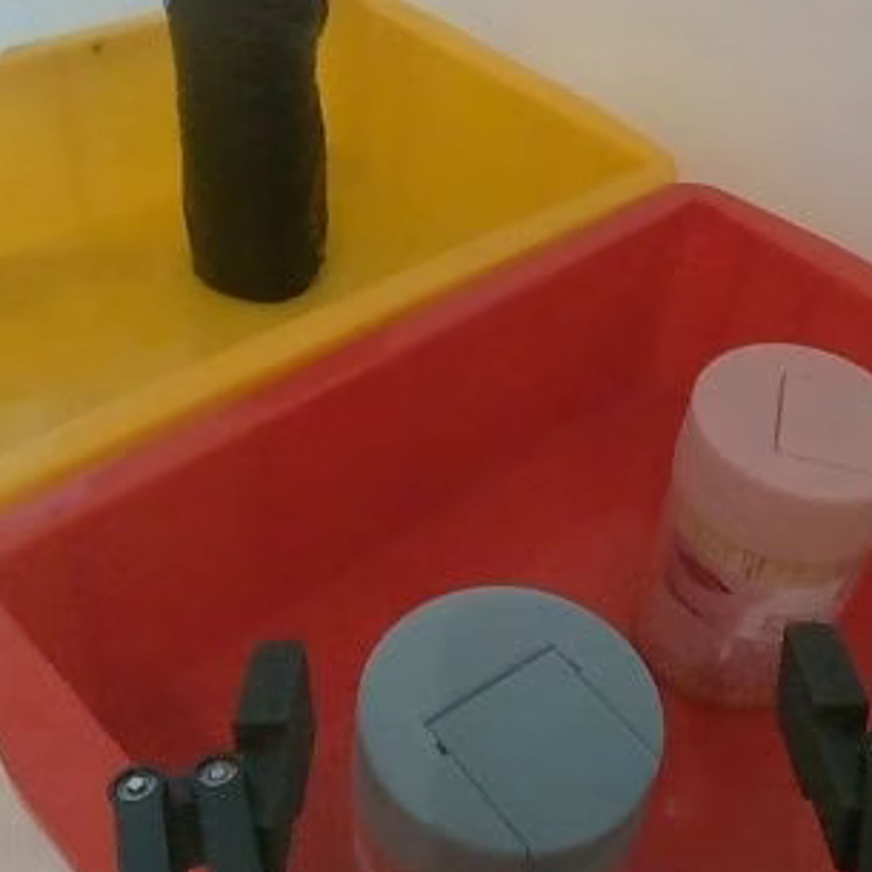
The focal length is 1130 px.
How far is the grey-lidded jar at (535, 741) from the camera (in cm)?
17.9
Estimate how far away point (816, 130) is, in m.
0.39
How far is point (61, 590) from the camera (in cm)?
22.6
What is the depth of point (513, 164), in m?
0.39
